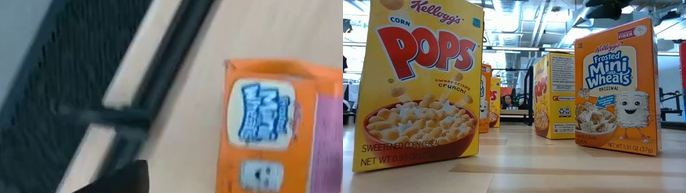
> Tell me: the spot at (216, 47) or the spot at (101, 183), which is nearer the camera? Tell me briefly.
Going with the spot at (101, 183).
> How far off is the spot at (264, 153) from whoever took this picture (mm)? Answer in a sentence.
The spot at (264, 153) sits about 104 mm away.
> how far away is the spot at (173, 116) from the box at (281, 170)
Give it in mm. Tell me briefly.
Straight line: 128 mm.
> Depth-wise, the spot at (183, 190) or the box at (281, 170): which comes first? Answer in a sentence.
Pretty sure it's the box at (281, 170).
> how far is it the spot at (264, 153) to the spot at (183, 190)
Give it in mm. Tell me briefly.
Estimated: 126 mm.
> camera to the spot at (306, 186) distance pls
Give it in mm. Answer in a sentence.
It's 101 mm away.
